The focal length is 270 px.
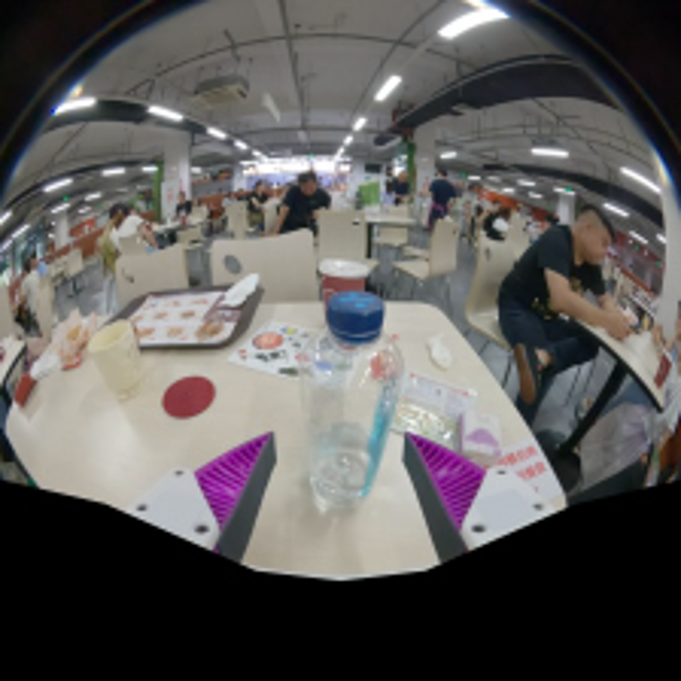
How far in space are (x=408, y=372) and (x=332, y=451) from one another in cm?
27.8

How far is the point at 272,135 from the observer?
581.8cm

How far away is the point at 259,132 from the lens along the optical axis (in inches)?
219.88

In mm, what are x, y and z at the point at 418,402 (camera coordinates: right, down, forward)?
(108, 90, 359)

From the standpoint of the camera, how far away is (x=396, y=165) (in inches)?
240.34

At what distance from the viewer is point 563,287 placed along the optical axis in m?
0.68

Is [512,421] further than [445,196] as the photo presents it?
No

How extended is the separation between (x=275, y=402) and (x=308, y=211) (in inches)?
98.60

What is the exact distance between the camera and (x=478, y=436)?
0.27 m

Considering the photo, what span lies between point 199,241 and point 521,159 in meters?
7.83

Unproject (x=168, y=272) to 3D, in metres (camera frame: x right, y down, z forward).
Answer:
(-0.620, -0.239, 0.779)

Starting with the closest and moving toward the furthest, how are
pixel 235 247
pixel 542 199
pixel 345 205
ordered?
pixel 235 247 < pixel 345 205 < pixel 542 199

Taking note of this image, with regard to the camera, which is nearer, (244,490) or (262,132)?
(244,490)

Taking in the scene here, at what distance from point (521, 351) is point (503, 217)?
3600mm

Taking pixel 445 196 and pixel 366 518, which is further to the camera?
pixel 445 196

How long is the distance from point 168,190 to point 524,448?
295.49 inches

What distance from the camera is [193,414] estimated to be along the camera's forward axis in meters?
0.31

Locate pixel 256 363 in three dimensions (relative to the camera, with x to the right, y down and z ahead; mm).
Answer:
(-141, 40, 422)

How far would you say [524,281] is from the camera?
93.3 cm

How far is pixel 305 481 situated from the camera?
0.830 ft

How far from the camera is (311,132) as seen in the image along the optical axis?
19.555 feet

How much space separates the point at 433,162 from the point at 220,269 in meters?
6.77

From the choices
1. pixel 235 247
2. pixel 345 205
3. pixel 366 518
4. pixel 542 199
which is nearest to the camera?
pixel 366 518
